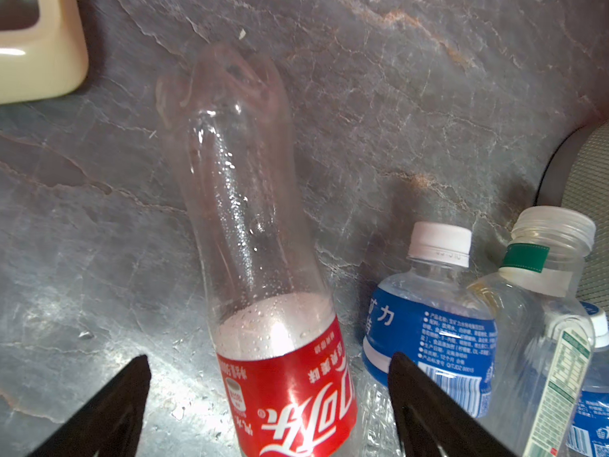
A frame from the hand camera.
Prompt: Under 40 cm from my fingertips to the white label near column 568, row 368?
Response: Yes

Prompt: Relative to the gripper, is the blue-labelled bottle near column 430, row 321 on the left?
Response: No

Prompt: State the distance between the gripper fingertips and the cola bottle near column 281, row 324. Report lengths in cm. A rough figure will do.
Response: About 2 cm from the cola bottle near column 281, row 324.

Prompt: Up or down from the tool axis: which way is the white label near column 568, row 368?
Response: Shift down.

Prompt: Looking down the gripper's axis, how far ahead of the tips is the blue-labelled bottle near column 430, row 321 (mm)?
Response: It's 36 mm.

